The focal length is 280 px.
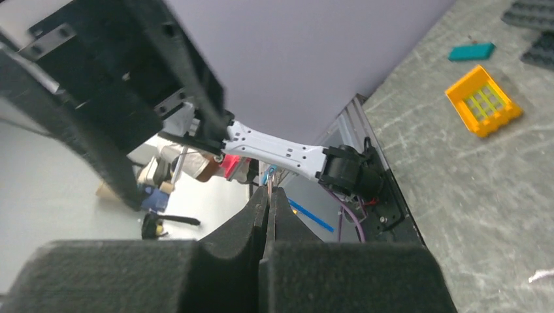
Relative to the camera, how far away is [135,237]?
8.449 ft

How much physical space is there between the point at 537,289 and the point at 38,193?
323.4 centimetres

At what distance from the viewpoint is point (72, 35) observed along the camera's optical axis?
184 mm

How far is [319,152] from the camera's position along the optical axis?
527 mm

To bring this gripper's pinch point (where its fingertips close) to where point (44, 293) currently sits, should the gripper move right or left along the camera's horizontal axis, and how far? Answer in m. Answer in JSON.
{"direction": "left", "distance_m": 0.019}

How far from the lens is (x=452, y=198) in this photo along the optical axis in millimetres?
450

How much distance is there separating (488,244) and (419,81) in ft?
1.17

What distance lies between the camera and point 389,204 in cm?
54.6

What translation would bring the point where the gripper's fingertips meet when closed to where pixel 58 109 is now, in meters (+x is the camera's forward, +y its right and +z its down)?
(0.026, -0.134, -0.047)

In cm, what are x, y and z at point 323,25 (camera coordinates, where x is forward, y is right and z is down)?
(65.3, 9.6, -30.2)

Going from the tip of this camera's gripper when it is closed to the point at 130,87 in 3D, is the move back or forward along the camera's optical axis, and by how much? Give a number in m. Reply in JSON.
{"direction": "forward", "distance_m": 0.061}

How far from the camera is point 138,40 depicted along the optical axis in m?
0.20

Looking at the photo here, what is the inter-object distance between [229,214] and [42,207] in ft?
5.32

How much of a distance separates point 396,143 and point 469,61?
19.6cm

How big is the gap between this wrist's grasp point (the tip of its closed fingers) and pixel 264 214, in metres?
0.05

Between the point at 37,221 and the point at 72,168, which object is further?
the point at 72,168

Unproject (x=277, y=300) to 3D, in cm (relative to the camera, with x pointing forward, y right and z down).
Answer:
(2.9, 0.0, 1.5)

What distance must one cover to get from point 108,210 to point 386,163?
9.178ft

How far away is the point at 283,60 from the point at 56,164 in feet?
9.71

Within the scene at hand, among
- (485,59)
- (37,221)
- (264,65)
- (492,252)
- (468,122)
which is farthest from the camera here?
(37,221)

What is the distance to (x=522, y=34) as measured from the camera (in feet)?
1.46

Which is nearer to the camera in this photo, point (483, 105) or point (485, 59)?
point (483, 105)

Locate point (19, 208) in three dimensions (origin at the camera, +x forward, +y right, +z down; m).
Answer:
(2.317, -2.167, 0.440)

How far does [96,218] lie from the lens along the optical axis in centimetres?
254.0

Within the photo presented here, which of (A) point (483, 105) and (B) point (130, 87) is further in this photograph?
(A) point (483, 105)

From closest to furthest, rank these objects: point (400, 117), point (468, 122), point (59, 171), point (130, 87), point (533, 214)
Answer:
1. point (130, 87)
2. point (533, 214)
3. point (468, 122)
4. point (400, 117)
5. point (59, 171)

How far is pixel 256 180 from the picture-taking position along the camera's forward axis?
6.203 ft
